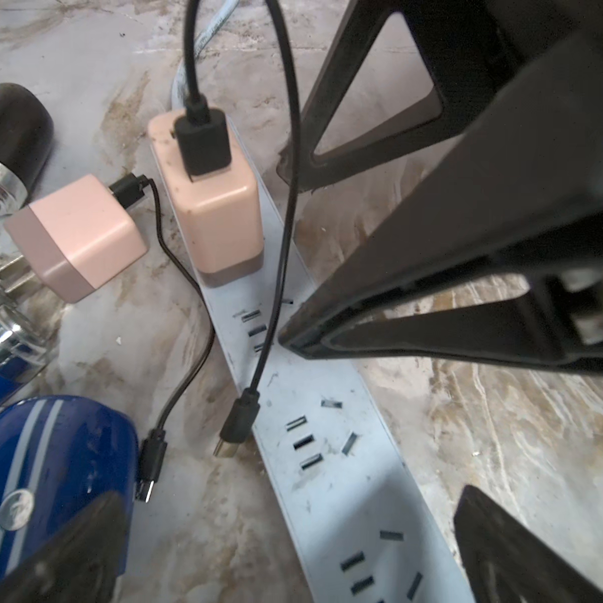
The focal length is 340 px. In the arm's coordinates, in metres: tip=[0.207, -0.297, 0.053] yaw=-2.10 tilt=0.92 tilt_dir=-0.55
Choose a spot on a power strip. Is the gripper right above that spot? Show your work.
Power strip: pixel (368, 538)
Where the gripper would land: (289, 503)
Error right in the picture ≈ 0.023 m
Error up in the picture ≈ -0.008 m
Picture right, in the arm's axes = (cos(yaw), sin(yaw)) = (cos(-2.10), sin(-2.10)) = (-0.505, -0.863)
Picture up, in the arm's axes = (-sin(yaw), cos(yaw)) = (0.863, -0.505)
Move = error right · picture right + error up · picture up = 0.023 · (-0.505, -0.863) + (-0.008) · (0.863, -0.505) = (-0.019, -0.016) m
New position = tip + move = (0.207, -0.297) + (-0.019, -0.016) = (0.188, -0.313) m
Distance to move = √((-0.019)² + (-0.016)²) = 0.025 m
Lined up (within 0.02 m)? 0.025 ≥ 0.02, so no
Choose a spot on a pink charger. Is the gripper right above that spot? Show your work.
Pink charger: pixel (76, 237)
Where the gripper would land: (289, 503)
Error right in the picture ≈ -0.092 m
Error up in the picture ≈ 0.097 m
Picture right, in the arm's axes = (cos(yaw), sin(yaw)) = (cos(-2.10), sin(-2.10)) = (-0.505, -0.863)
Picture up, in the arm's axes = (-sin(yaw), cos(yaw)) = (0.863, -0.505)
Move = error right · picture right + error up · picture up = -0.092 · (-0.505, -0.863) + 0.097 · (0.863, -0.505) = (0.130, 0.030) m
New position = tip + move = (0.207, -0.297) + (0.130, 0.030) = (0.337, -0.267) m
Distance to move = √(0.130² + 0.030²) = 0.133 m
Lined up (within 0.02 m)? 0.133 ≥ 0.02, so no
